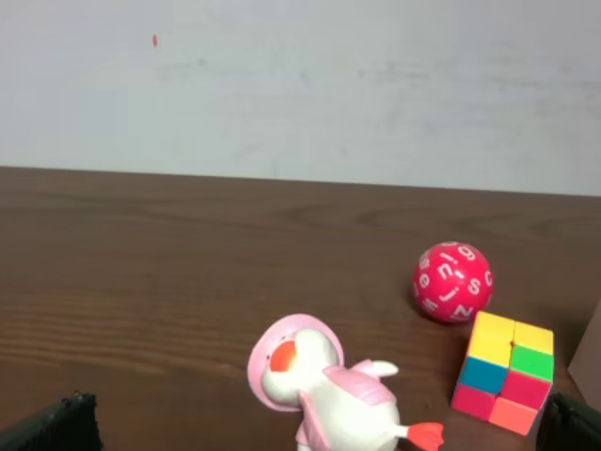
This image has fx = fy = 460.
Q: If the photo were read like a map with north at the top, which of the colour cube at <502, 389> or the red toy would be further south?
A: The colour cube.
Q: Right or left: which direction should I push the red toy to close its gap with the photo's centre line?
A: Left.
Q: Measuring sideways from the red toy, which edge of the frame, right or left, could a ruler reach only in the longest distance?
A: Left.
